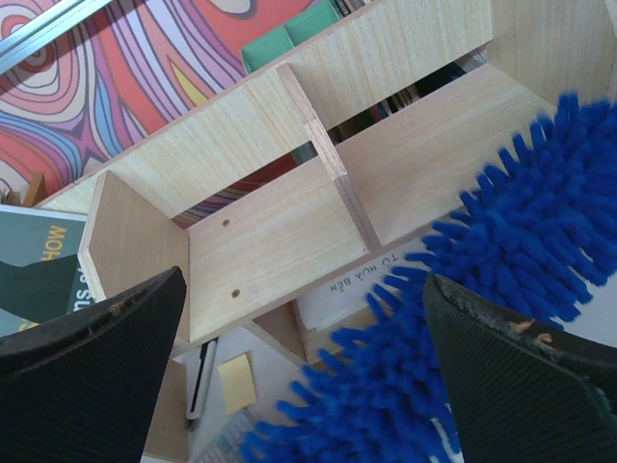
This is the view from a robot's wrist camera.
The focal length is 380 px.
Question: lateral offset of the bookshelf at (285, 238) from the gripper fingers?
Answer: 2.0 centimeters left

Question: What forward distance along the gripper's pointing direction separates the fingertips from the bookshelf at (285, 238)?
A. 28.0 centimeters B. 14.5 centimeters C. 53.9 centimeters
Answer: B. 14.5 centimeters

